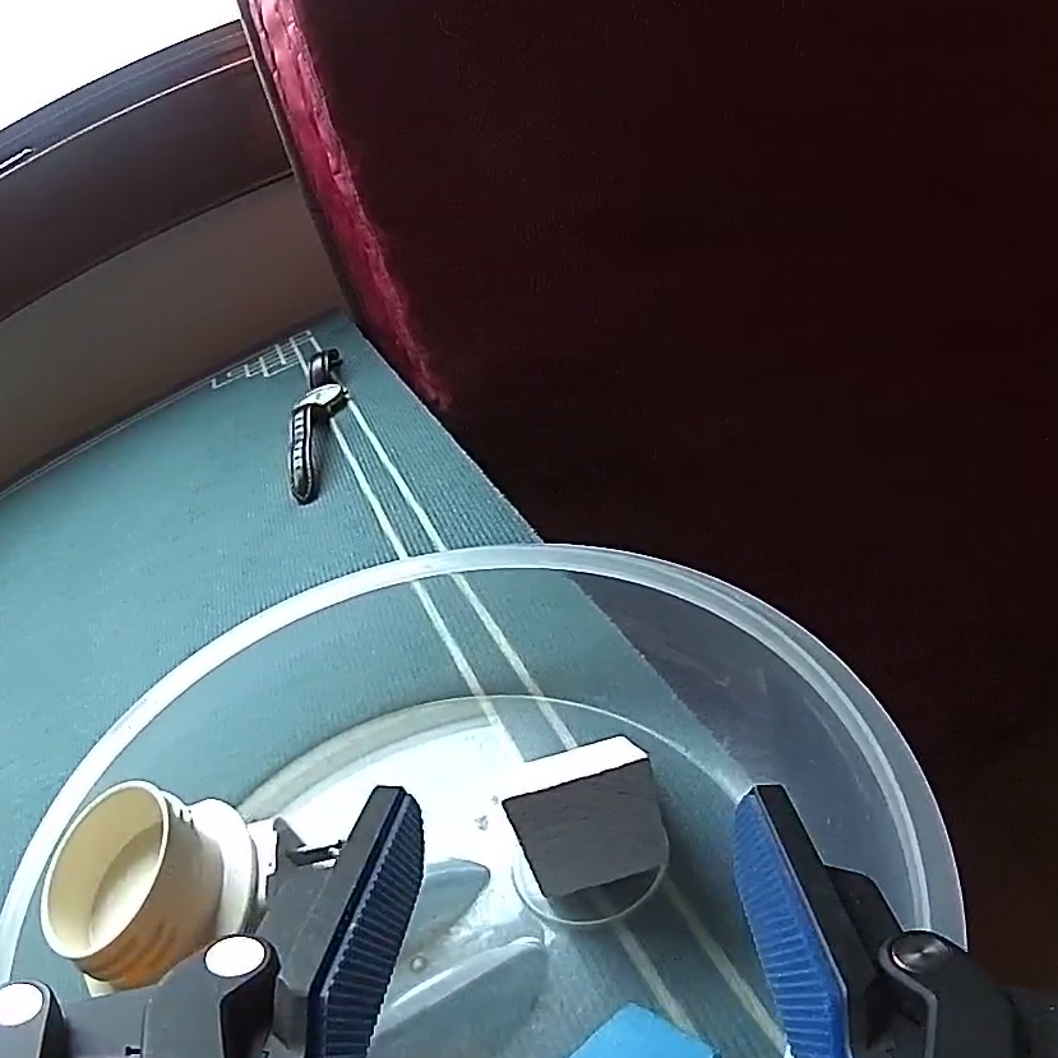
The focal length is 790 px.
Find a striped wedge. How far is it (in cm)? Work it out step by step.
Location: (590, 826)
Endpoints: (518, 838), (657, 794)
Apparent size = sqrt((657 - 518)^2 + (838 - 794)^2) = 146 px
Actual size: about 2.9 cm
Distance from the camera = focal length * actual size / apparent size = 790 * 2.9 / 146 = 15.7 cm
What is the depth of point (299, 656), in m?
0.226
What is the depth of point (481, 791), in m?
0.204
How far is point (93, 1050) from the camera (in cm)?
6.2
